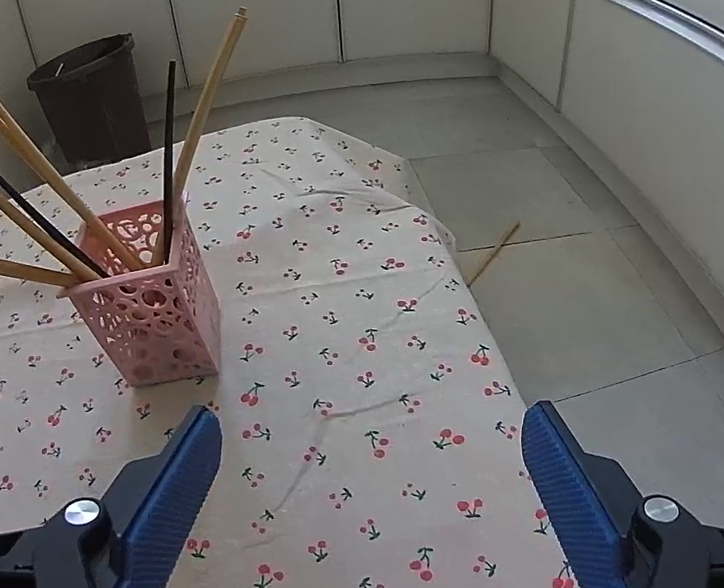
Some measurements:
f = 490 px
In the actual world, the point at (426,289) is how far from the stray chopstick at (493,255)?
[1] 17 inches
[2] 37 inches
1
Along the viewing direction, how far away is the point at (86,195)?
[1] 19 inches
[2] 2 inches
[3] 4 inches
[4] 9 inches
1
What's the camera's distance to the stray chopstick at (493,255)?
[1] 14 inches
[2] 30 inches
2
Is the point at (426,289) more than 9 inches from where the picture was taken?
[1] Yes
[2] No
1
